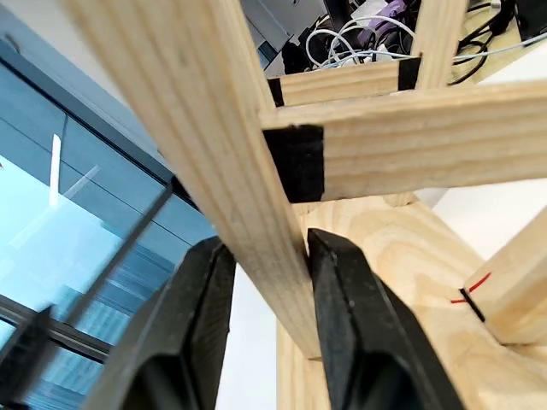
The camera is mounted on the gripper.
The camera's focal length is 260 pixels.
Find the distance between the spot at (x=244, y=221) and the camera.
7.2 cm.
The spot at (x=220, y=257) — depth?
7.4 cm.
Which is farther out, the spot at (x=472, y=151) or the spot at (x=539, y=43)?
The spot at (x=539, y=43).
I need the actual distance from the crossbar seen at (x=411, y=137) to the spot at (x=472, y=151), not the on-screen one.
1.6 cm.
How far from the spot at (x=539, y=43) is the spot at (x=244, y=221)?
41.5 cm.
